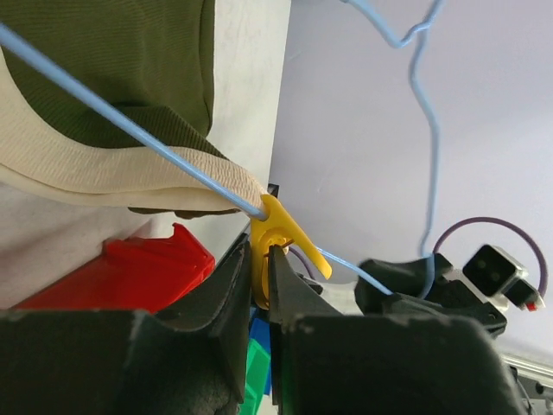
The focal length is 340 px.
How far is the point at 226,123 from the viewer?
416mm

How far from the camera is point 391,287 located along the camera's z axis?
0.313m

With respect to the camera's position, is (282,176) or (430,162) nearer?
(430,162)

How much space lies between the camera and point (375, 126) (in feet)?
2.230

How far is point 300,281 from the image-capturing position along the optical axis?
0.099 m

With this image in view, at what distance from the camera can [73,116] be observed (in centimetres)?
16.8

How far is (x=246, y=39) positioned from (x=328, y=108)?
1.021ft

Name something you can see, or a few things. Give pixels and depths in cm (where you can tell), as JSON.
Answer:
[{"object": "yellow clip", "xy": [278, 232], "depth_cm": 15.0}, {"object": "blue wire hanger", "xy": [130, 121]}]

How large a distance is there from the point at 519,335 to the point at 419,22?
0.727 m

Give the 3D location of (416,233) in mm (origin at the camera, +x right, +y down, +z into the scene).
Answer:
(315, 48, 755)

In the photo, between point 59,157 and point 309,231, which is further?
point 309,231

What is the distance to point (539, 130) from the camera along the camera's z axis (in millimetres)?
610

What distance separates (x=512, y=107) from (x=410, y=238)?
318 millimetres

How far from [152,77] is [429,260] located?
0.974 feet

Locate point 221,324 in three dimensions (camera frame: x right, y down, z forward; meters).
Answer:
(-0.010, 0.022, 0.066)

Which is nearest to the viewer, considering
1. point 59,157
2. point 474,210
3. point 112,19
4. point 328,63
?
point 59,157

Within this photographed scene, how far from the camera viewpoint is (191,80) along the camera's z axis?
0.278m

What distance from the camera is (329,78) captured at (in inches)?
26.10
